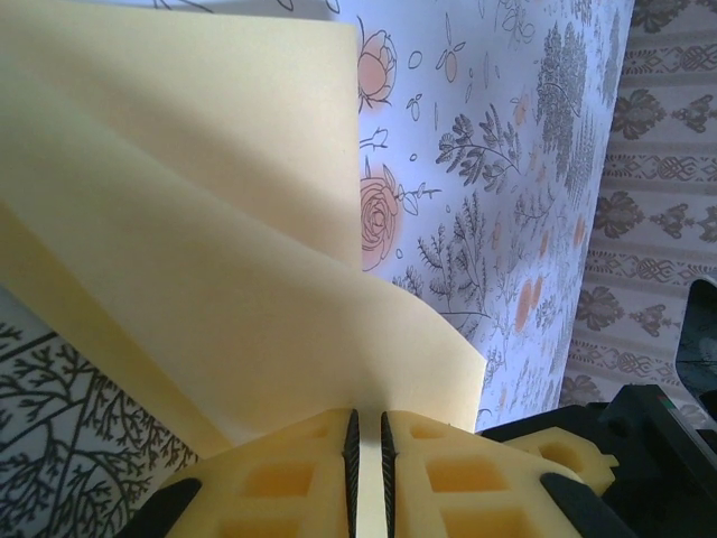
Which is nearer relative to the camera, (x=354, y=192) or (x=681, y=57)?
(x=354, y=192)

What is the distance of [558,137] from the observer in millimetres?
309

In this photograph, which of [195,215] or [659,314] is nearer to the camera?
[195,215]

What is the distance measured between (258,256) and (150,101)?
31 millimetres

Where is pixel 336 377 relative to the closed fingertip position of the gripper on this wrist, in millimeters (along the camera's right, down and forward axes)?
(-8, -10, 6)

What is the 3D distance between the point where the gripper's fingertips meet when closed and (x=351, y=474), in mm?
20

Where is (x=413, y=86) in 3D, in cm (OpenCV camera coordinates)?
(1.5, -5.3, 12.7)

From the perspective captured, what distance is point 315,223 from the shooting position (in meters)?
0.100

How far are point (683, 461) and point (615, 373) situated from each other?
57.5cm

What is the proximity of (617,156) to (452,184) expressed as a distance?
56.3 centimetres

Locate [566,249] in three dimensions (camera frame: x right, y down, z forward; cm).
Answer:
(20.0, -2.0, 42.7)

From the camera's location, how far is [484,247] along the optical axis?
0.210 m

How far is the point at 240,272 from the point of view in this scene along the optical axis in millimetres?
79

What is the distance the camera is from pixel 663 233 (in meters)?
0.580

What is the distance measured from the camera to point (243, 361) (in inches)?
3.32

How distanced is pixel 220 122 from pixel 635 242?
25.99 inches

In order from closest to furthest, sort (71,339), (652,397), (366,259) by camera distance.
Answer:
(71,339) → (366,259) → (652,397)

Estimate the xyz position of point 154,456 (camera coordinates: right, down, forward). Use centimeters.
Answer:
(-3.7, 3.3, 7.6)

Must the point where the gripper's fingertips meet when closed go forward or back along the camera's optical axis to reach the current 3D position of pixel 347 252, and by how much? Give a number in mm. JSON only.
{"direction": "forward", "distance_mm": 19}

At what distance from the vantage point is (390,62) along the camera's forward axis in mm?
115

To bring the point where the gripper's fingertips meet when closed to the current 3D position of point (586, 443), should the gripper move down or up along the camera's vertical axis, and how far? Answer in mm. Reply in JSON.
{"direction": "down", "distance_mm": 19}

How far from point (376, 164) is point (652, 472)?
12.1 centimetres

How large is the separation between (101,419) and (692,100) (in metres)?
0.715

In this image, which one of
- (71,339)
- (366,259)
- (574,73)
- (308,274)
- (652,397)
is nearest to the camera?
(71,339)

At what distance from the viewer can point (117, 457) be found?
0.070 meters

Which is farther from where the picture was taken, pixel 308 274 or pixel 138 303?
pixel 308 274

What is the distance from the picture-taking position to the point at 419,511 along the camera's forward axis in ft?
0.181
